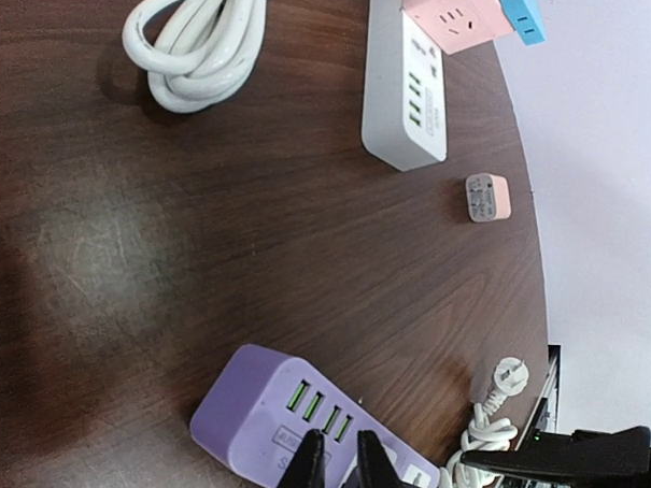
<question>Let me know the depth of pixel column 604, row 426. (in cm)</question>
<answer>51.2 cm</answer>
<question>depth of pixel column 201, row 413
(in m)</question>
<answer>0.121 m</answer>
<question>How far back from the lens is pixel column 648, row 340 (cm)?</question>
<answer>44.1 cm</answer>
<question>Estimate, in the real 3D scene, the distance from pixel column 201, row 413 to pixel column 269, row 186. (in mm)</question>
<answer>100 mm</answer>
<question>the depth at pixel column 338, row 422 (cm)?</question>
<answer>13.5 cm</answer>
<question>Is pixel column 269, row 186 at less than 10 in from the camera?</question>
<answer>yes</answer>
